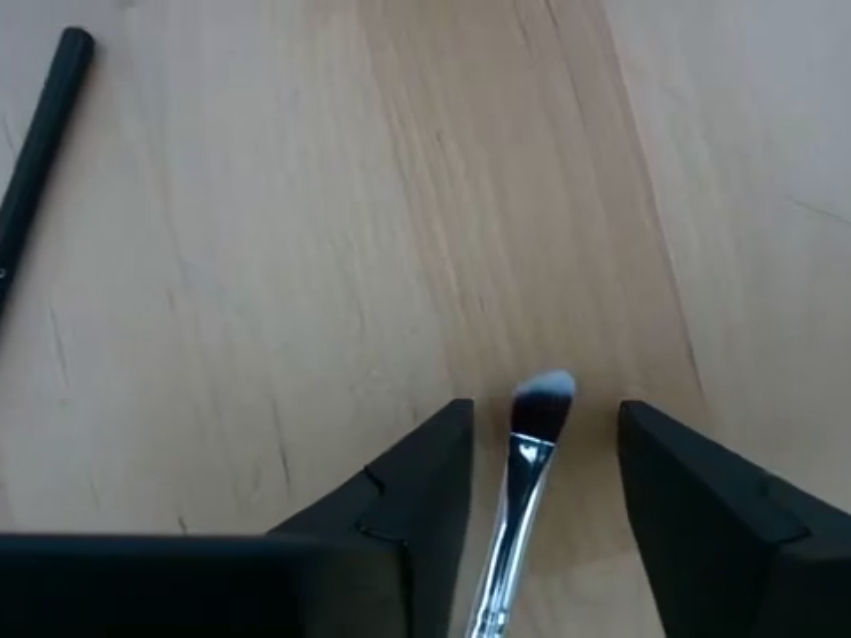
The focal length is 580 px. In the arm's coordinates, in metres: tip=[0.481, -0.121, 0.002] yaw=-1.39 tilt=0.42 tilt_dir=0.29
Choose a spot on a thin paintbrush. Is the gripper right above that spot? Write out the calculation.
Thin paintbrush: at (523, 465)
Where the gripper would land: (544, 424)
Error right in the picture ≈ -0.004 m
Error up in the picture ≈ -0.007 m
Picture right, in the arm's axes = (cos(yaw), sin(yaw)) = (cos(-1.39), sin(-1.39)) = (0.180, -0.984)
Picture up, in the arm's axes = (-sin(yaw), cos(yaw)) = (0.984, 0.180)
Move = error right × picture right + error up × picture up = -0.004 × (0.180, -0.984) + (-0.007) × (0.984, 0.180) = (-0.008, 0.003) m
Goal = tip + move = (0.481, -0.121) + (-0.008, 0.003) = (0.473, -0.118) m
Distance to move = √((-0.008)² + 0.003²) = 0.009 m
Lined up (within 0.02 m)? 0.009 < 0.02, so yes
